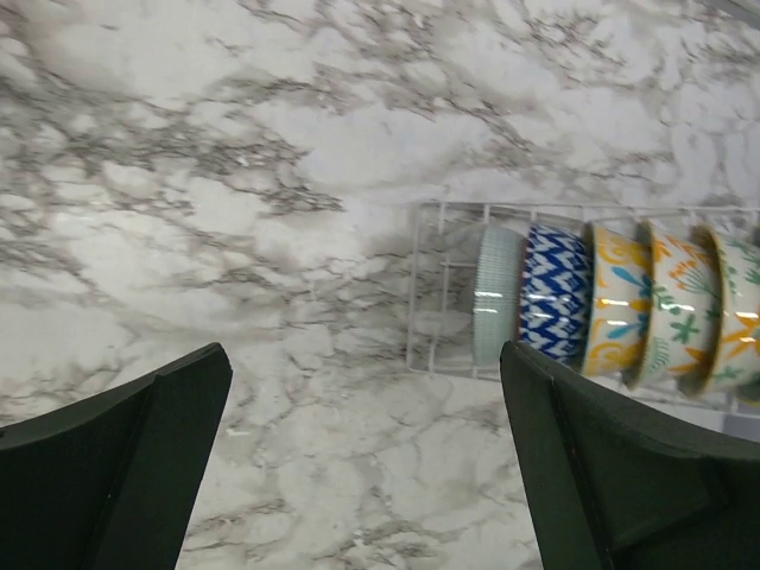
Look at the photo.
end effector lateral offset to the blue-and-white bowl near (558, 285): Right 5 inches.
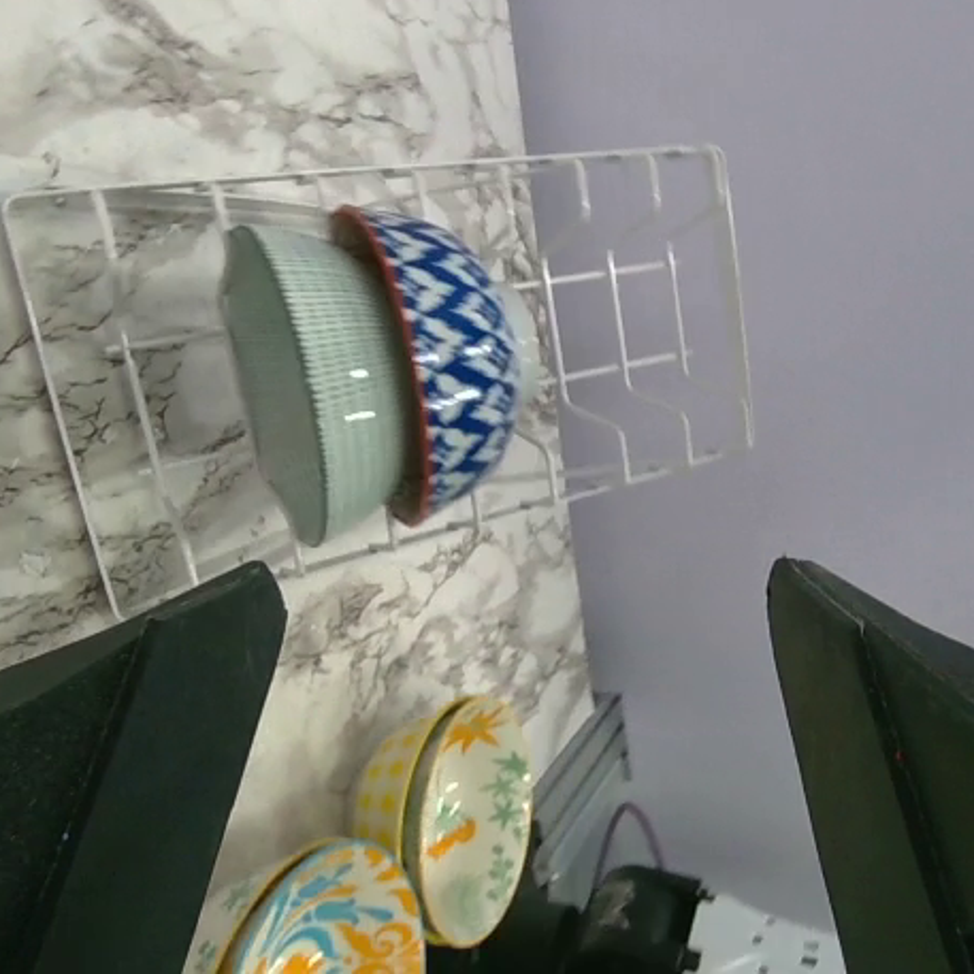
end effector lateral offset to the blue-and-white bowl near (455, 325): Left 1 inch.
